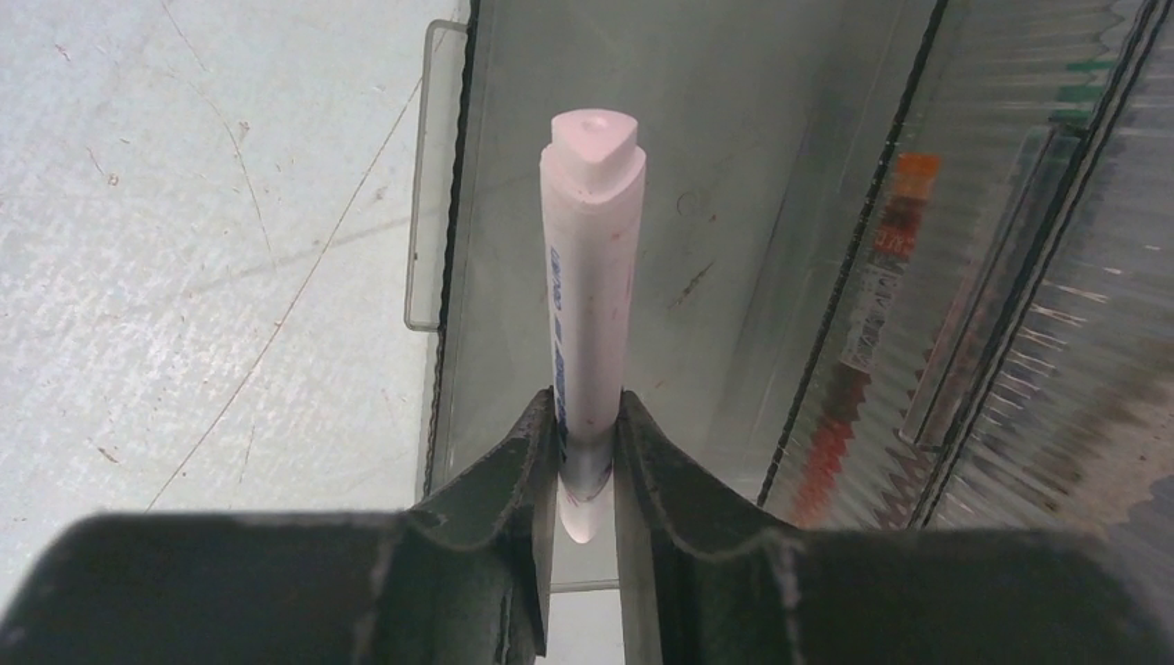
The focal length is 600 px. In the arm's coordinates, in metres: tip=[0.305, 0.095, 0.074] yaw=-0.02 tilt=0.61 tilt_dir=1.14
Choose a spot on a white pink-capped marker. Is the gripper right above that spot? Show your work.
White pink-capped marker: at (593, 279)
Where the gripper would land: (536, 320)
Gap right in the image ≈ -0.014 m (as if seen from straight overhead; perspective puts the point's pixel right of the landing spot)
Gap up in the image ≈ 0.047 m
Image right, in the arm's axes = (cos(yaw), sin(yaw)) = (cos(-0.02), sin(-0.02)) = (1.000, -0.020)
Image up, in the arm's axes = (-sin(yaw), cos(yaw)) = (0.020, 1.000)
Move = gap right × image right + gap up × image up = -0.014 × (1.000, -0.020) + 0.047 × (0.020, 1.000) = (-0.013, 0.047) m
Target = tip + move = (0.305, 0.095) + (-0.013, 0.047) = (0.292, 0.142) m
Length of the move = √((-0.013)² + 0.047²) = 0.049 m
Lined up (within 0.02 m)? 0.049 ≥ 0.02, so no
